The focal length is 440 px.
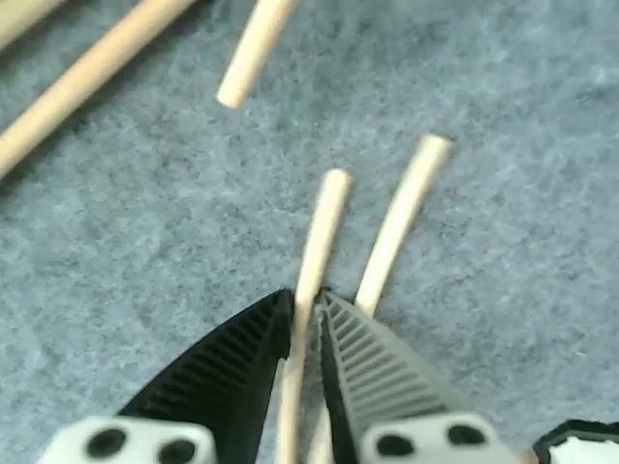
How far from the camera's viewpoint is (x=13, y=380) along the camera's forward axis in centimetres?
13.1

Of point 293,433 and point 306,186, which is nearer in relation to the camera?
point 306,186

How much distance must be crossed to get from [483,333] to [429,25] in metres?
0.09

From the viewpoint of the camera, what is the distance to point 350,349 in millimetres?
99

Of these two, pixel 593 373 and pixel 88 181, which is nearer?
pixel 88 181

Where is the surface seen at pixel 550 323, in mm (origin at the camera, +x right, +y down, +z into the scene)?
(71, 27, 129)

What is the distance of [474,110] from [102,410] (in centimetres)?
13.8

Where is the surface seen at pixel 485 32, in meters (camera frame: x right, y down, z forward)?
(0.035, -0.040, 0.087)

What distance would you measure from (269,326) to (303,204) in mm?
31

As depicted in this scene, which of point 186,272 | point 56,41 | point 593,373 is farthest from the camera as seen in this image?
point 593,373

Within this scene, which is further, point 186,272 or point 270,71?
point 186,272

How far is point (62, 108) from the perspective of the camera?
89mm

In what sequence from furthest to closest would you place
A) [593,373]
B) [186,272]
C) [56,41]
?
[593,373] → [186,272] → [56,41]

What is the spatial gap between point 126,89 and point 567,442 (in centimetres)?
17.8

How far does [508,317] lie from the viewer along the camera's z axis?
4.98 inches

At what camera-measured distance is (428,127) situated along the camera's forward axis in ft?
0.32

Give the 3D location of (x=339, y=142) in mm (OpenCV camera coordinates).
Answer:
(7, -20, 98)

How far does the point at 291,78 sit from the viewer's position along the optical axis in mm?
90

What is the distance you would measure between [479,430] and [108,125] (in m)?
0.09

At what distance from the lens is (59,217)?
104 millimetres

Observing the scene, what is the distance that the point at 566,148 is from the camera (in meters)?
0.10

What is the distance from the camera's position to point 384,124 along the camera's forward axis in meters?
0.10

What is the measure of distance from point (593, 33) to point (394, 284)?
2.82 inches
